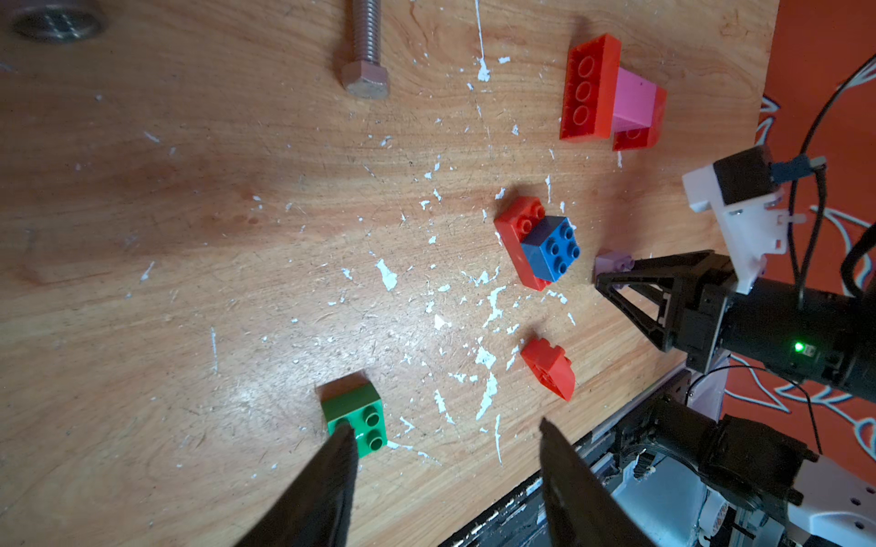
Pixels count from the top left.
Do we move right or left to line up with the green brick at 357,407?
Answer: Left.
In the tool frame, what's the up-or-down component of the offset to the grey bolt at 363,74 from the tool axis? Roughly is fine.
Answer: Up: 4 in.
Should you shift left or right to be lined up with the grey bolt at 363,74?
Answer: Left.
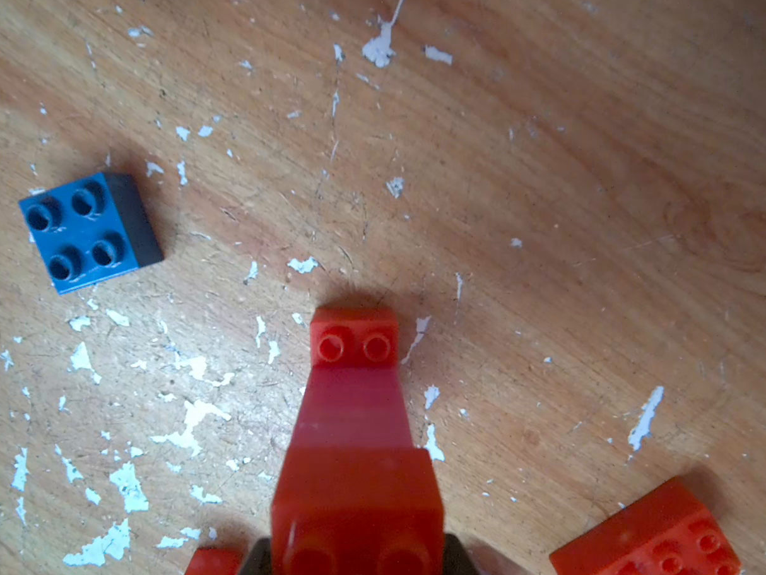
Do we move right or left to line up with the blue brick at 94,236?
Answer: Left.
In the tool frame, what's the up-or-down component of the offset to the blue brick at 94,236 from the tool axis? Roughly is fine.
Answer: Up: 2 in.
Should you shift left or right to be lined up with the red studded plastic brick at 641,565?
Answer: Right.
